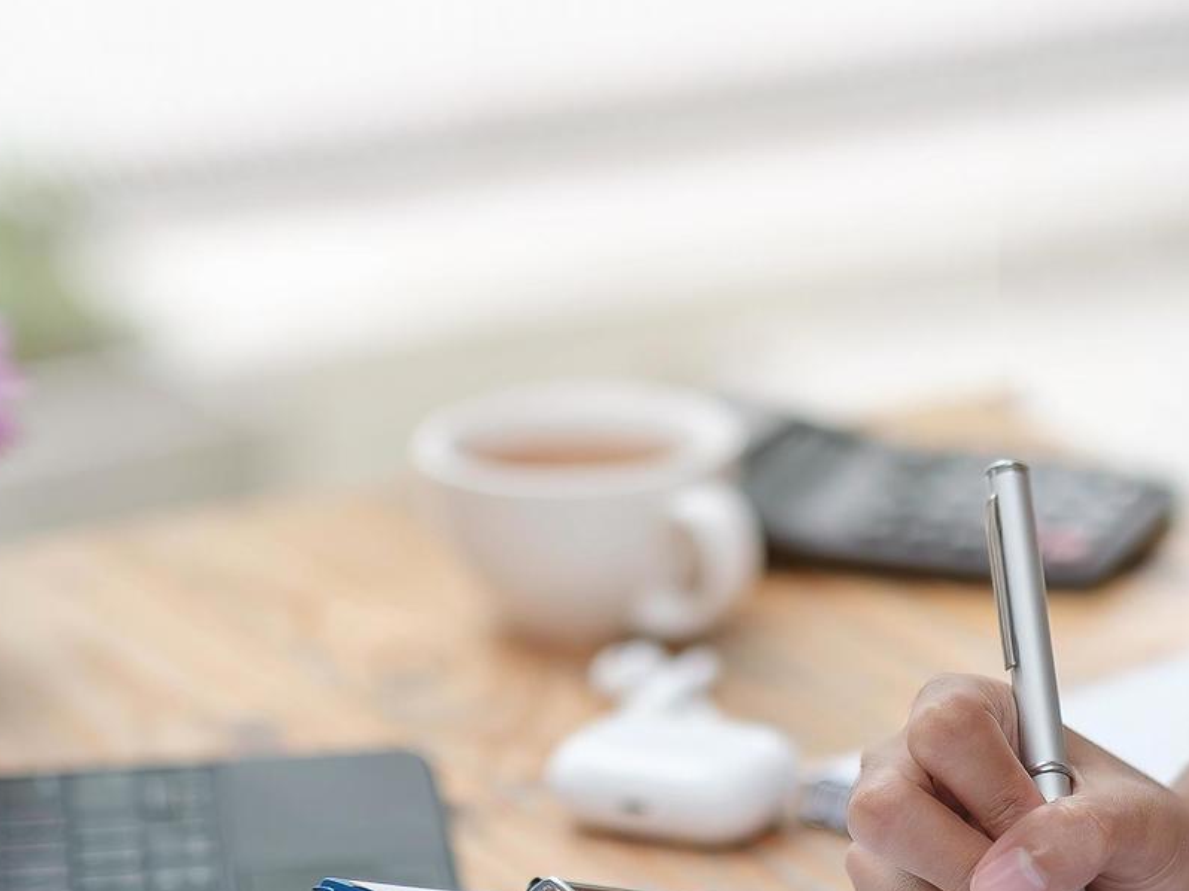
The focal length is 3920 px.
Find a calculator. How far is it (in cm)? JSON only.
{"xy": [936, 505], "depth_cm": 122.0}
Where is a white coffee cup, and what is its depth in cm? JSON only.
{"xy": [595, 508], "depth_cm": 112.7}
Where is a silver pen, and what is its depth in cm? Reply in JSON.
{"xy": [1034, 680], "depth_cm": 86.6}
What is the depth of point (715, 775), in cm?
100.7
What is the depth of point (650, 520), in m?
1.134
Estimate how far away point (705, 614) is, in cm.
113.5
